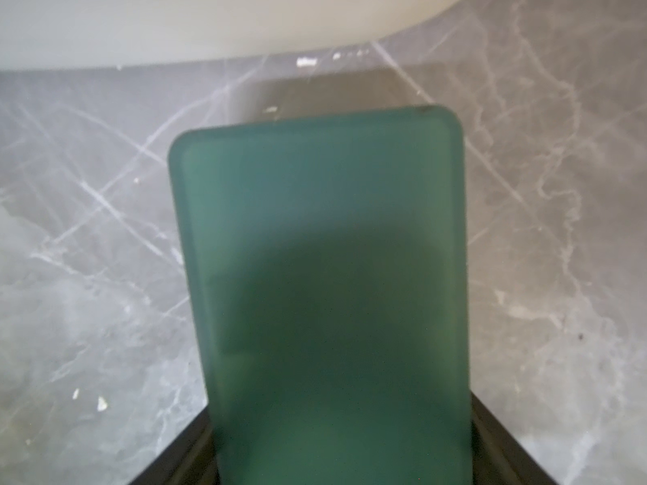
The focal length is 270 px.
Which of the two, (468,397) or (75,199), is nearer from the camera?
(468,397)

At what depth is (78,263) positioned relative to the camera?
0.101m

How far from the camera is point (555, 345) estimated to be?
0.312ft

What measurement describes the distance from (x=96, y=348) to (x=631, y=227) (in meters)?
0.195

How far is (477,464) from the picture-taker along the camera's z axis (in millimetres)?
73

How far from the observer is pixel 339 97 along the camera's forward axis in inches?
3.45

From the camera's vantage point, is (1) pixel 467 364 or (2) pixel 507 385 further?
(2) pixel 507 385

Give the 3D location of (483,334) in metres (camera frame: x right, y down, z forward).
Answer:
(0.059, 0.032, 0.096)

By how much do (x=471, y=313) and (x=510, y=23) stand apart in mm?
89

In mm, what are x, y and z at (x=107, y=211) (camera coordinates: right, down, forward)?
(-73, -10, 98)

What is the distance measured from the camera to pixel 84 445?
11.1 cm

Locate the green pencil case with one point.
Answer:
[319, 251]

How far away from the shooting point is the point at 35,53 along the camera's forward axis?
87 mm

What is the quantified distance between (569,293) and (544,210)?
30 millimetres

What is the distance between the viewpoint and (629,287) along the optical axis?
0.091 meters

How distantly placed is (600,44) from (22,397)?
23.2cm

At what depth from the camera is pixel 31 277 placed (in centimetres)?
10.3
